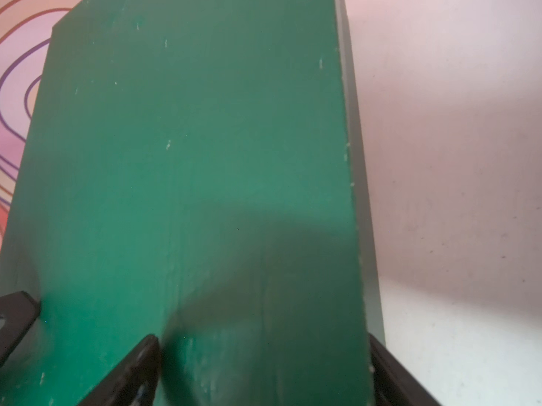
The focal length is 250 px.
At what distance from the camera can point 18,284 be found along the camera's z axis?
0.159 metres

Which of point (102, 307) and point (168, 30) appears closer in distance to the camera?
point (102, 307)

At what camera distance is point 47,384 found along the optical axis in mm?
123

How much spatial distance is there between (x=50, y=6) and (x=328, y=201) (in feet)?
1.801

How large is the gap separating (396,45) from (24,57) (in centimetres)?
50.0

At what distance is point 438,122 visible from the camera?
178 mm

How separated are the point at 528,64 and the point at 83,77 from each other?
11.89 inches

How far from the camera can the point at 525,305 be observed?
13.8 cm

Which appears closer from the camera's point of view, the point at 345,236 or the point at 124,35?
the point at 345,236

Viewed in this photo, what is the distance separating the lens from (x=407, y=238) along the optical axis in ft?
0.556

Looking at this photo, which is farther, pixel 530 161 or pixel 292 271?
pixel 530 161

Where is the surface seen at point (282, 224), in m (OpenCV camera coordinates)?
(0.004, 0.007, 0.085)

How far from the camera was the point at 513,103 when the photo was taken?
162 mm

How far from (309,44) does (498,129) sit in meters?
0.146

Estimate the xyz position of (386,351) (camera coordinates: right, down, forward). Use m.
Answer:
(0.037, 0.045, 0.081)

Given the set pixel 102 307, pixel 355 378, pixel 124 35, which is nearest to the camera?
pixel 355 378

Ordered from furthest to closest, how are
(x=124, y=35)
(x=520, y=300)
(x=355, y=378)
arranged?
(x=124, y=35)
(x=520, y=300)
(x=355, y=378)

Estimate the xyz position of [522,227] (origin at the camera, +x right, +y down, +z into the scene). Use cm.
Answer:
(14.3, 1.3, 14.7)

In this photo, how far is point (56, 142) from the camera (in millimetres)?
179

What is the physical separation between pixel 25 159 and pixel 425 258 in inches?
12.28

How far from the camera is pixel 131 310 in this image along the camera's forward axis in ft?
0.355

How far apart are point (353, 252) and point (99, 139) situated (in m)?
0.161

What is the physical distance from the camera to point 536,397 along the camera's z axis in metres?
0.129
